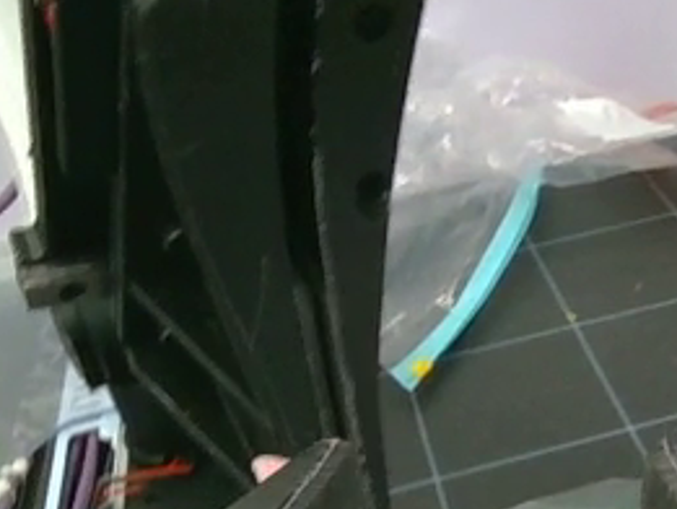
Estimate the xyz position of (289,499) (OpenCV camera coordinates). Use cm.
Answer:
(-0.5, 2.8, 11.6)

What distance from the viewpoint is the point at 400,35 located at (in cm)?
18.6

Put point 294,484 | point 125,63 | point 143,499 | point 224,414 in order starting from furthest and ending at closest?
1. point 143,499
2. point 224,414
3. point 125,63
4. point 294,484

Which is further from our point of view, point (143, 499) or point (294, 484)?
point (143, 499)

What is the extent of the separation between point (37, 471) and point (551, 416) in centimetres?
29.5

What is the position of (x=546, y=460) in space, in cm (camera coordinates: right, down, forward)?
(10.9, 10.9, 52.2)

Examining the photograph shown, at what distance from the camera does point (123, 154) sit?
0.195m

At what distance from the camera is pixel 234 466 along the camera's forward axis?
8.65 inches

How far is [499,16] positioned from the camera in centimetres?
80.5

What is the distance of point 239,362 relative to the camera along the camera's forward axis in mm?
195

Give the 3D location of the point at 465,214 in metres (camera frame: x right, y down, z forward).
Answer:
(0.089, -0.027, 0.703)

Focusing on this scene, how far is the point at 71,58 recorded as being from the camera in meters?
0.182

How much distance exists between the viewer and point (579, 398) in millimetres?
557

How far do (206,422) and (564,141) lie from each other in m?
0.487

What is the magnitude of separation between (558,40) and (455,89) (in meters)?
0.102

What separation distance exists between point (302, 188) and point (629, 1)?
68.5 centimetres

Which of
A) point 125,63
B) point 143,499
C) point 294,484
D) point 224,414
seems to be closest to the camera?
point 294,484

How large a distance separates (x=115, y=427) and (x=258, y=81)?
1.571 ft

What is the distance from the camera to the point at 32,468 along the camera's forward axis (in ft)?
2.000

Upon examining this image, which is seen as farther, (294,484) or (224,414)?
(224,414)

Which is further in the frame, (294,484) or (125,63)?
(125,63)

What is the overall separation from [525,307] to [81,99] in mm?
487

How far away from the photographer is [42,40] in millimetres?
189
